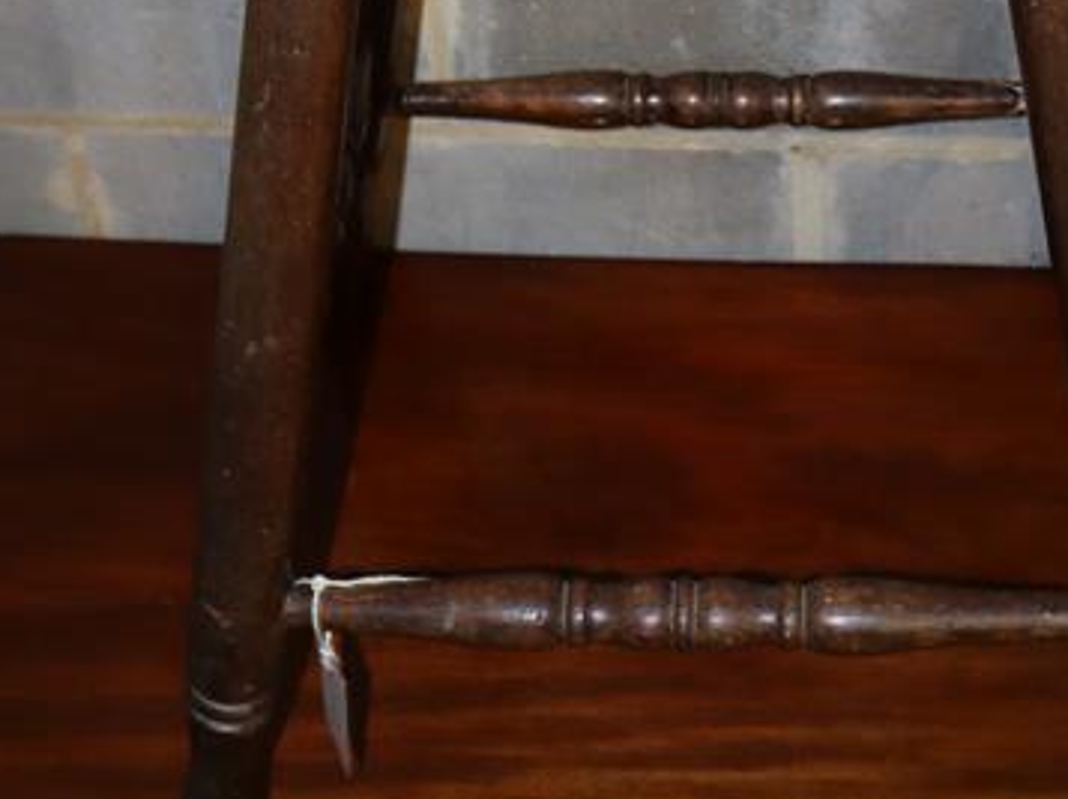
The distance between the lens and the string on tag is 4.8 ft.
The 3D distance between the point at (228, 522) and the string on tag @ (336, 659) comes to 0.3 ft.
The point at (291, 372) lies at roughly 4.5 ft from the camera.
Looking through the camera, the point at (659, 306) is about 6.1 ft away.
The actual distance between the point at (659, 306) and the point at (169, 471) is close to 0.9 ft.
